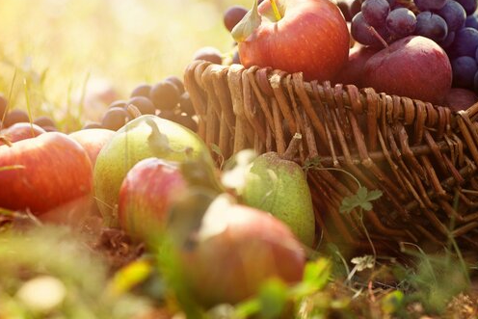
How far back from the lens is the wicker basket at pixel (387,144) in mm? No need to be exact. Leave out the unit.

575

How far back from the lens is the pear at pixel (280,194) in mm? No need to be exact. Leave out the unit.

547

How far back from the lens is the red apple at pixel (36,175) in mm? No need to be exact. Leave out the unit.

549

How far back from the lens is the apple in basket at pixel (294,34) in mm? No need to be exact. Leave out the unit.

605

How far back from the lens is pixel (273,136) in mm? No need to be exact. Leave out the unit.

599

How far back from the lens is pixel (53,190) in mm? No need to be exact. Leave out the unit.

555

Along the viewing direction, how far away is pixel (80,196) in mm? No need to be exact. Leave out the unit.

574

